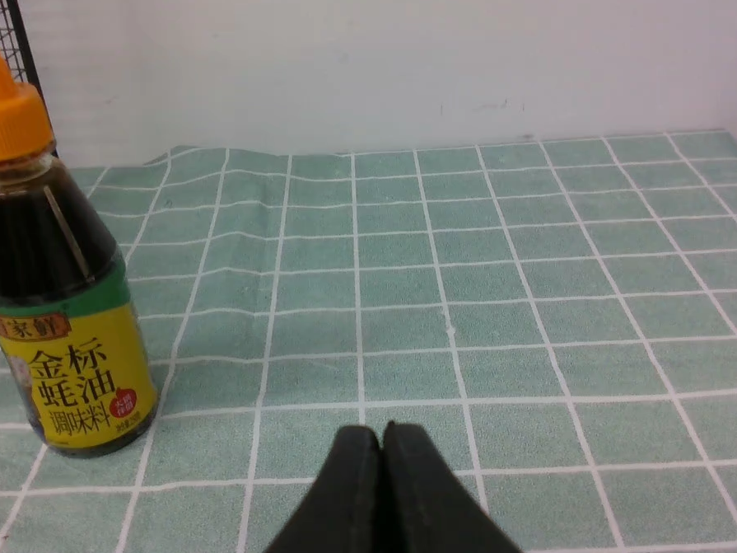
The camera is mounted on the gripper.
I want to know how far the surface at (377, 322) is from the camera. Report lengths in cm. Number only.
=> 39.0
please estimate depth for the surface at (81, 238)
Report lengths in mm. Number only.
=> 273
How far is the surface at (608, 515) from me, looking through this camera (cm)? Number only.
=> 29.3
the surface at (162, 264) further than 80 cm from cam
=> no
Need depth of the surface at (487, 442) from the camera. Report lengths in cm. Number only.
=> 32.3
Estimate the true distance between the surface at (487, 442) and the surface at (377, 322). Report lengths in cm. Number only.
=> 9.4
